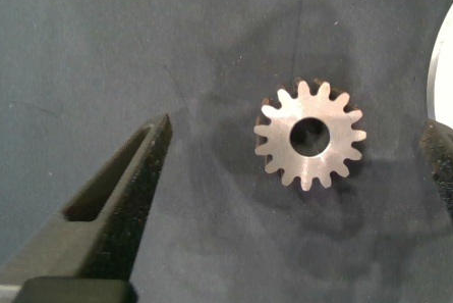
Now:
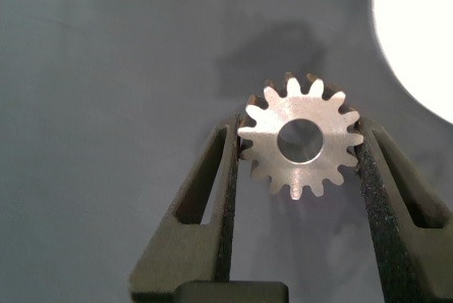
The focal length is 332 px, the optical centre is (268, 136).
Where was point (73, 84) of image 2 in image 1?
[54, 176]
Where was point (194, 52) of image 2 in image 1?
[197, 141]
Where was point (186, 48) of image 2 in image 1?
[187, 136]
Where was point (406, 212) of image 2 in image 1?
on the gripper
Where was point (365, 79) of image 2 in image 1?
[405, 170]
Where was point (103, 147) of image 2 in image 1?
hidden
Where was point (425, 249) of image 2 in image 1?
on the gripper
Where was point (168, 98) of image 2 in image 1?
[166, 193]
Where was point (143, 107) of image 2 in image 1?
hidden
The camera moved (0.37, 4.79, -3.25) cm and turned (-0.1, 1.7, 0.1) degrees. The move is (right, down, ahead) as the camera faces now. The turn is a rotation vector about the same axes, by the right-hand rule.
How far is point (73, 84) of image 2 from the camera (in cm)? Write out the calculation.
Same point in image 1: (54, 176)
Lens distortion: small
Corrected for the turn = (54, 176) rotated by (0.1, -1.7, -0.1) degrees = (40, 177)
Parallax in y = 177 - 84 = 93 px
Pixels from centre = 177 - 136 = 41 px
Depth = (focal length * move down - pixels from centre * move ahead) / parallax = (332 * 4.79 - 41 * (-3.25)) / 93 = (1590.28 - (-133.25)) / 93 = 1723.53 / 93 = 18.5 cm
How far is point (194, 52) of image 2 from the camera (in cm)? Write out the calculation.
Same point in image 1: (197, 141)
Lens distortion: small
Corrected for the turn = (197, 141) rotated by (0.1, -1.7, -0.1) degrees = (187, 141)
Parallax in y = 141 - 52 = 89 px
Pixels from centre = 141 - 136 = 5 px
Depth = (focal length * move down - pixels from centre * move ahead) / parallax = (332 * 4.79 - 5 * (-3.25)) / 89 = (1590.28 - (-16.25)) / 89 = 1606.53 / 89 = 18.1 cm
